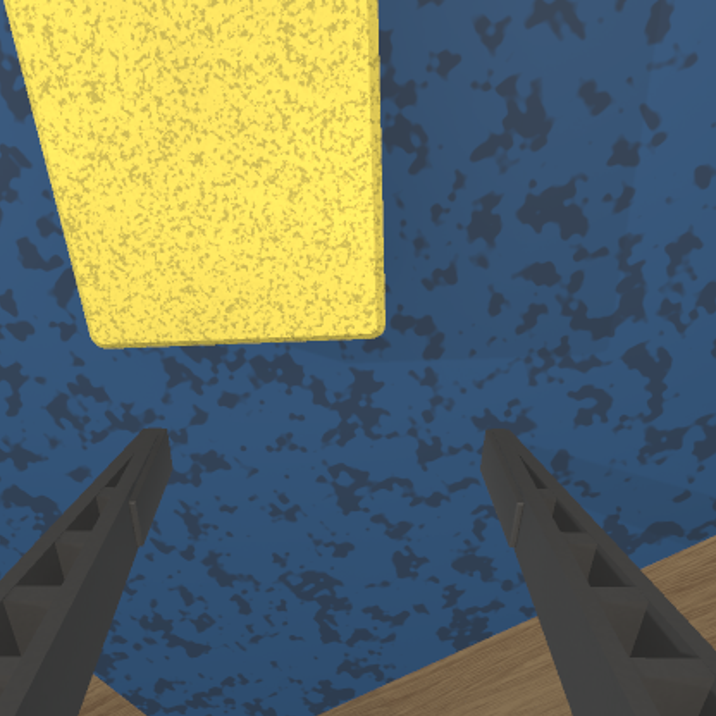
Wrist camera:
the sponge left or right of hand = left
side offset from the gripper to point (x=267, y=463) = left: 0.019 meters
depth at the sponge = 0.130 meters
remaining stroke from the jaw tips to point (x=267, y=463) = 0.048 meters
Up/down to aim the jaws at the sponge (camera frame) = up
